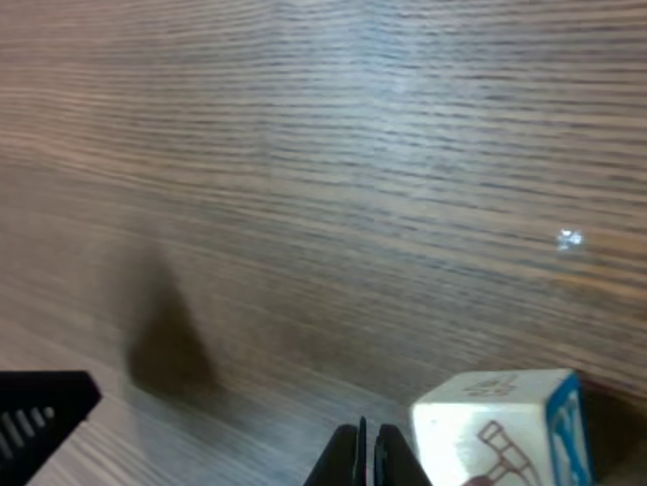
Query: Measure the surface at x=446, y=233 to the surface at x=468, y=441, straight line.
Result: Approx. 2.2 in
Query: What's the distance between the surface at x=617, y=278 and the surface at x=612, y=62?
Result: Approx. 1.9 in
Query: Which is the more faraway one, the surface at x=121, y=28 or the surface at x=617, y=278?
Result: The surface at x=121, y=28
